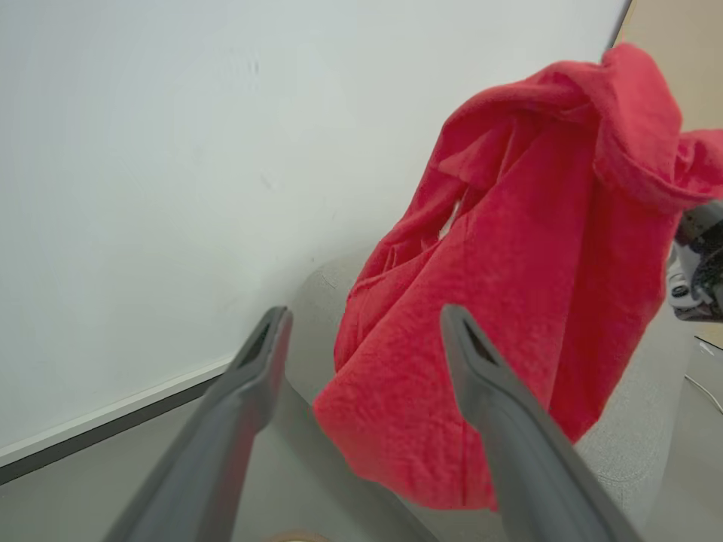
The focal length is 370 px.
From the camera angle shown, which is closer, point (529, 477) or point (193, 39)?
point (529, 477)

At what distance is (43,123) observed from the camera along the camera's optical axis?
0.389 metres

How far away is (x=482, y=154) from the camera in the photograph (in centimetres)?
19.1

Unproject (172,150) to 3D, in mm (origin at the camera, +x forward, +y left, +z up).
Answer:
(499, 257, 165)

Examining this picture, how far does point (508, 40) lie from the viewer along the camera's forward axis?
0.908 meters

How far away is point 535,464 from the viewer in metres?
0.061

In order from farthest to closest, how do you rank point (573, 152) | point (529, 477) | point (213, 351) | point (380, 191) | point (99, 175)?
point (380, 191), point (213, 351), point (99, 175), point (573, 152), point (529, 477)

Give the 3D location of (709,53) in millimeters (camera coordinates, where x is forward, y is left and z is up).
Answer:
(925, -908, 571)

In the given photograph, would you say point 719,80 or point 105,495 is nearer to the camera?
point 105,495

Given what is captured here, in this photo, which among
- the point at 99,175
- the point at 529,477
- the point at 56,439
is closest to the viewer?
the point at 529,477

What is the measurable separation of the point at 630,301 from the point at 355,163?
0.645 meters

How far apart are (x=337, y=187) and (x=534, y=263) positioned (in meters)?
0.609

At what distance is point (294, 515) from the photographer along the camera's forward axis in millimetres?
575

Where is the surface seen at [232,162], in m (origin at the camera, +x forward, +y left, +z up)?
(0.567, 0.198, 0.167)

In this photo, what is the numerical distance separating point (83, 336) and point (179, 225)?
20.9cm

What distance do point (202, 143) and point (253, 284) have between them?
0.271 metres

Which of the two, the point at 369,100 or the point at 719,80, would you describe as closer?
the point at 369,100

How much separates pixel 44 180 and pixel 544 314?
1.721 feet

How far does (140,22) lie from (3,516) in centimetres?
70.5

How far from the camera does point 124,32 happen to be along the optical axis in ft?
1.342

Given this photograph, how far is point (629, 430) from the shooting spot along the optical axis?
0.399m

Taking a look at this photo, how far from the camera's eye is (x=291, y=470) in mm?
648

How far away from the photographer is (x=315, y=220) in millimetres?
746
